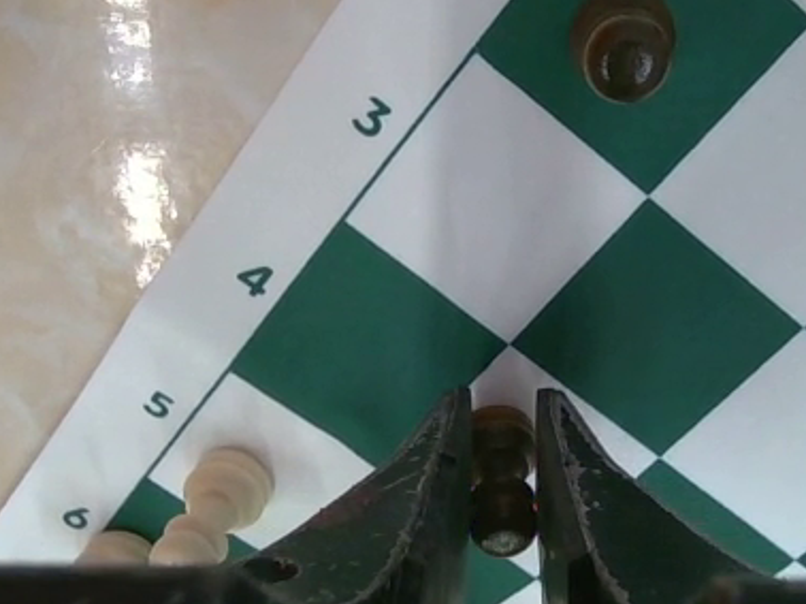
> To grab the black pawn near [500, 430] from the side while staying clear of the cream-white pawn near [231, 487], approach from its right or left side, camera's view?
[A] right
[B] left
A
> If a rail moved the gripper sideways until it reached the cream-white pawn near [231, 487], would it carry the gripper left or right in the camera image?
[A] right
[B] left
B
